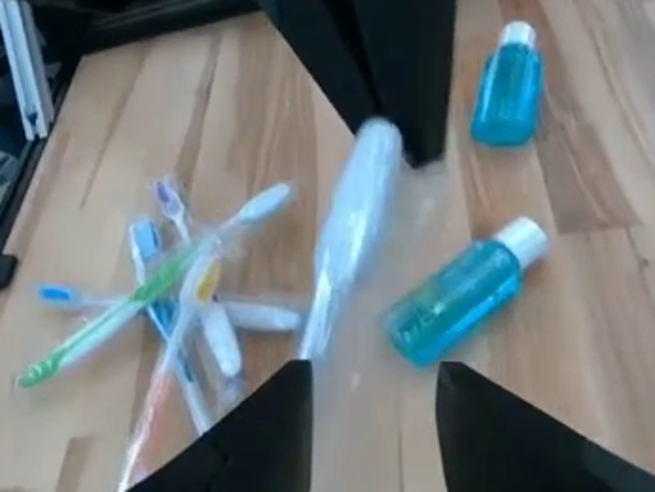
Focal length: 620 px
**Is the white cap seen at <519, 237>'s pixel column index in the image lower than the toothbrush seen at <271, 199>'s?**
no

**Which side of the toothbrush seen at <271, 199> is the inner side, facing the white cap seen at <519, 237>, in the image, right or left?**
right

